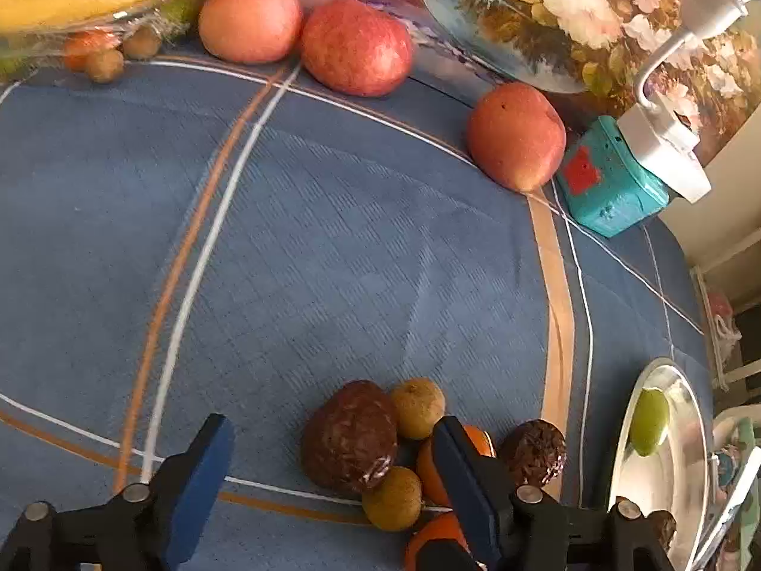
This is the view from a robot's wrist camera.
Q: If I put my fingers on the left side of the wrinkled brown date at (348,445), from the camera's view, are they between the wrinkled brown date and the dark wrinkled fruit at (534,450)?
[A] no [B] yes
A: [A] no
Q: If a scanner moves across this frame left to right, which of the dark wrinkled fruit at (534,450) or the wrinkled brown date gets scanned earlier?
[A] the dark wrinkled fruit [B] the wrinkled brown date
A: [B] the wrinkled brown date
